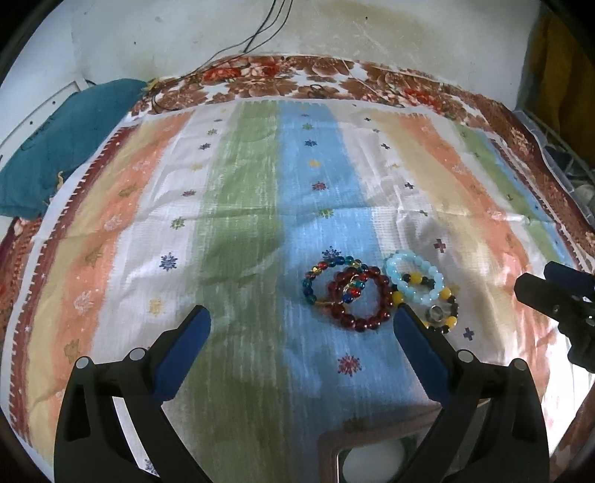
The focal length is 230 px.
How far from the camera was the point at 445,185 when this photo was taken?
332mm

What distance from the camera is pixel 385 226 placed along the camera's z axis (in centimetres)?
27.3

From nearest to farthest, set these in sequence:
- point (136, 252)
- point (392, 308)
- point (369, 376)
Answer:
point (369, 376) < point (392, 308) < point (136, 252)

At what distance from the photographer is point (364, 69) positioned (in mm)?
596

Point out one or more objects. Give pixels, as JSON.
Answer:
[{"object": "dark red bracelet", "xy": [359, 301]}, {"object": "teal cushion", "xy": [63, 149]}, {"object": "brown-rimmed tray", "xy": [331, 443]}, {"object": "pale blue bracelet", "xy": [414, 276]}]

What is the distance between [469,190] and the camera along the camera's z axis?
0.34 metres

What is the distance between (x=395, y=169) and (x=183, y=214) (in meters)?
0.33

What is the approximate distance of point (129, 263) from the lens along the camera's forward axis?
8.83 inches

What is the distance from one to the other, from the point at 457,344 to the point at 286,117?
1.632 ft

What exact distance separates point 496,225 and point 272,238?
37.8cm

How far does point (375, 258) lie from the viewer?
250mm

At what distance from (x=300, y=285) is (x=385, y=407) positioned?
0.15 meters

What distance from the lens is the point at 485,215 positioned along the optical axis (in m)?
0.30

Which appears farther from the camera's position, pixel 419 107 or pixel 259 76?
pixel 259 76

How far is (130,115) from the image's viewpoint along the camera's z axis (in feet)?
1.62

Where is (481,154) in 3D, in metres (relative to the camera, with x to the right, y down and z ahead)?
(0.504, -0.256, 0.456)

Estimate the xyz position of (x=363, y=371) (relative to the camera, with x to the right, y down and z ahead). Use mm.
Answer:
(55, 113, 178)
